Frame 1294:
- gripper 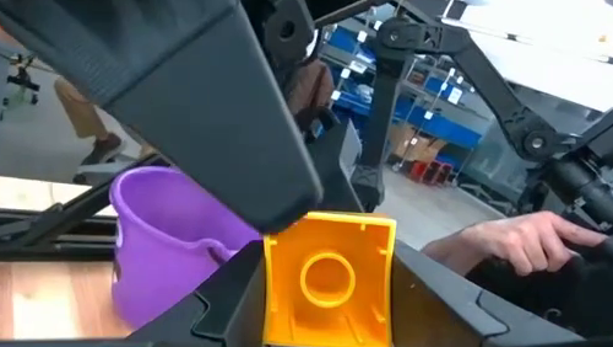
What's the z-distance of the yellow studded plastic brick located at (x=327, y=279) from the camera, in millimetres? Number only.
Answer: 99
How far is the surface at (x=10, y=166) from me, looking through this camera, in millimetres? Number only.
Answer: 2004
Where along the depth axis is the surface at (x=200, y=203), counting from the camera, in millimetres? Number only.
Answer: 457
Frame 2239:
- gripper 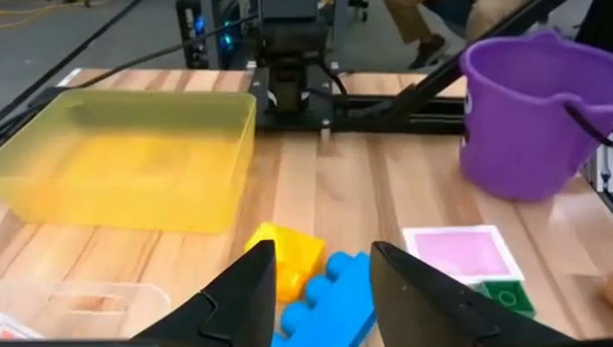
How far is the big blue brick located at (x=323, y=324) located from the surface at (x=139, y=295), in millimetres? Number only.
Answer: 170
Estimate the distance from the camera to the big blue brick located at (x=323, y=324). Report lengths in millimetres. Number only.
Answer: 289
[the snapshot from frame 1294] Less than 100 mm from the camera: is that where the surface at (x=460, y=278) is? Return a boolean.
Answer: true
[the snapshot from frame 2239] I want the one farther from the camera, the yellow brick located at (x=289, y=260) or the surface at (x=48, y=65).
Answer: surface at (x=48, y=65)
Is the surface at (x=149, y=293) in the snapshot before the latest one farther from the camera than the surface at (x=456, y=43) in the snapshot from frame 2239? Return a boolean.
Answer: false
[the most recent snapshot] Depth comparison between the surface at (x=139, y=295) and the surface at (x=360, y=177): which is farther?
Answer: surface at (x=360, y=177)
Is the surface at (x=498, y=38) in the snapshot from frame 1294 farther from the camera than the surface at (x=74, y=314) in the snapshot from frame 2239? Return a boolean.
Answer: true
